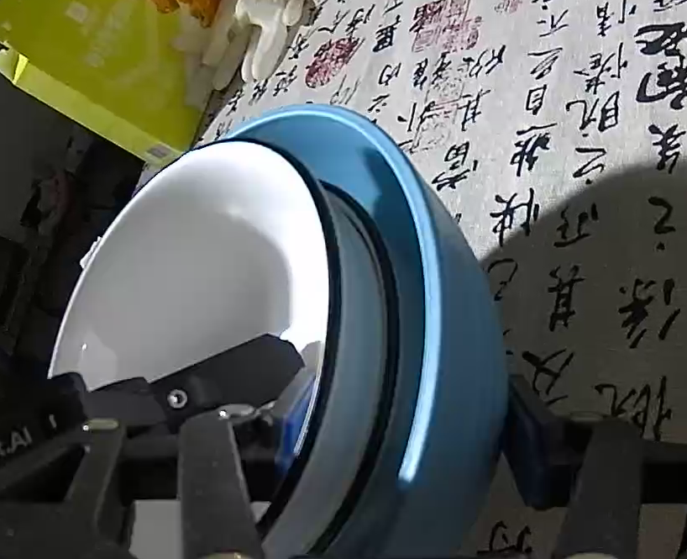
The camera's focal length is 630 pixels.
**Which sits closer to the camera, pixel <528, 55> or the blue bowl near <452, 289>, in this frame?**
the blue bowl near <452, 289>

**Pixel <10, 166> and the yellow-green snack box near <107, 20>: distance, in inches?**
83.1in

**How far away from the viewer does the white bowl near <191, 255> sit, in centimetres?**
17.9cm

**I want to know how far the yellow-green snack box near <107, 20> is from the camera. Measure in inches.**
17.8in

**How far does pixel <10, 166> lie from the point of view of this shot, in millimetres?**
2213mm

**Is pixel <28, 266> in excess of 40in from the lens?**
yes

